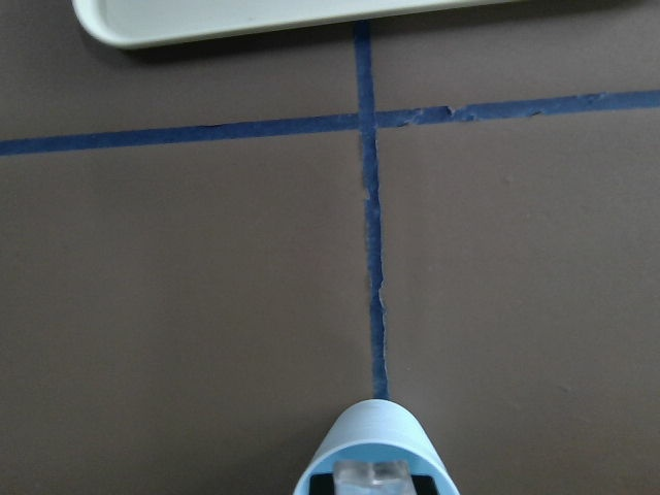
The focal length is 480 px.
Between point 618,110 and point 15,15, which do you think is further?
point 15,15

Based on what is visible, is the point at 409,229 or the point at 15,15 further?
the point at 15,15

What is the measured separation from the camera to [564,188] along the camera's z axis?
0.909 feet

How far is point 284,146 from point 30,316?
20.1 centimetres

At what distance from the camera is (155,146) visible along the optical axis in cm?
30.1

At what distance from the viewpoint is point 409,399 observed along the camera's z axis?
28.9 centimetres

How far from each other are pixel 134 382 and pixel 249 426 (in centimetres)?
7.9

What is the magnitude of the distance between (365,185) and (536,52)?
0.410 feet

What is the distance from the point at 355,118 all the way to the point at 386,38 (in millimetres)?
50

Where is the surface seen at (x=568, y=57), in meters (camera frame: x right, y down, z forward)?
(0.137, -0.109, 0.275)

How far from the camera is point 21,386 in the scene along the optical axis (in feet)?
1.03

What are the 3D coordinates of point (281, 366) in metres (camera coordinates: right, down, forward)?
(-0.031, 0.075, 0.296)

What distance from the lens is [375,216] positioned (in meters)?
0.29

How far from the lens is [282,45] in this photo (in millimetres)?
292

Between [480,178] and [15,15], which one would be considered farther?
[15,15]

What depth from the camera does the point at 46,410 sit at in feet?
1.03

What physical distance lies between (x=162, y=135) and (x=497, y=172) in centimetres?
20.7

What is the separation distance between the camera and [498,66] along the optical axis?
0.28m

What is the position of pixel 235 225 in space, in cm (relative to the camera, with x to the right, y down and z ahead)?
(-6.0, -1.3, 29.7)

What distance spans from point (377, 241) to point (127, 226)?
0.16 metres

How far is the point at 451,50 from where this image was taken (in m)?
0.28
